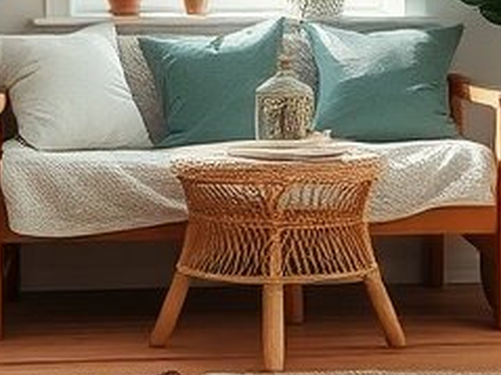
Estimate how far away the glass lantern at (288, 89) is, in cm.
461.3
